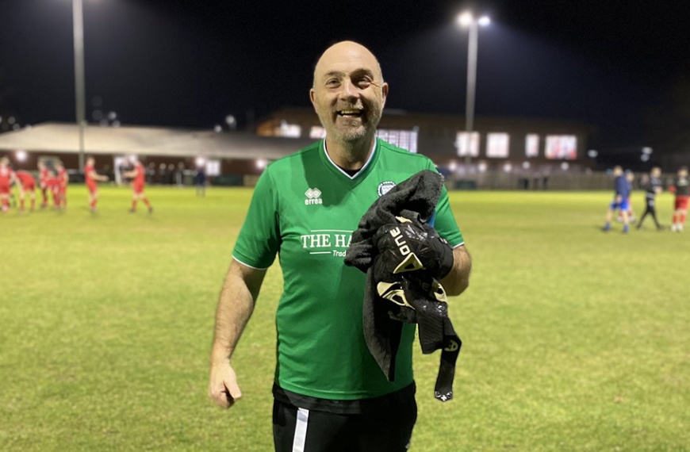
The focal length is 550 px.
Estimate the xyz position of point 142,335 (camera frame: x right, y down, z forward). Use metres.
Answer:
(-2.27, 1.22, 6.20)

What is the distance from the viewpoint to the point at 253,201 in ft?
7.30

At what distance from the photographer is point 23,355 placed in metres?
5.45

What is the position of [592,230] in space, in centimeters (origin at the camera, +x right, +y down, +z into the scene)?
(821, 14, 1836)

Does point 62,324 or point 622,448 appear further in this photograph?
point 62,324

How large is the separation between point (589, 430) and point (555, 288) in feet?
17.1

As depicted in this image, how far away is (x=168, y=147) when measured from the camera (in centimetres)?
5497

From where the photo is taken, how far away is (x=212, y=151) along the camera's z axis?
56.1 m

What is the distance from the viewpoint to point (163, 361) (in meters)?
5.36

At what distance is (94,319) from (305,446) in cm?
555

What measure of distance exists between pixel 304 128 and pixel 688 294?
2412 inches

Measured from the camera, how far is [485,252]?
12.8 meters

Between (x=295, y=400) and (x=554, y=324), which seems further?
(x=554, y=324)

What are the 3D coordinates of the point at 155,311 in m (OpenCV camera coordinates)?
(-2.48, 1.12, 7.25)

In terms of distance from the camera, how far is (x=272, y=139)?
60500 millimetres

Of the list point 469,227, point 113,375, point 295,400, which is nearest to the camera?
point 295,400

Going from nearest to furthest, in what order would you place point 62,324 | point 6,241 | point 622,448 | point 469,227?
point 622,448, point 62,324, point 6,241, point 469,227

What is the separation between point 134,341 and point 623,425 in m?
4.75

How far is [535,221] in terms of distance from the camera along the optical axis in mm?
21016

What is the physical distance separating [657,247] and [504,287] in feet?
26.0

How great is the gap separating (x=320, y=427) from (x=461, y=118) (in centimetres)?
7149

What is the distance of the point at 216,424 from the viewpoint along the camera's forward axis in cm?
412

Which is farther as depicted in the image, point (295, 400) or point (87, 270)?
point (87, 270)
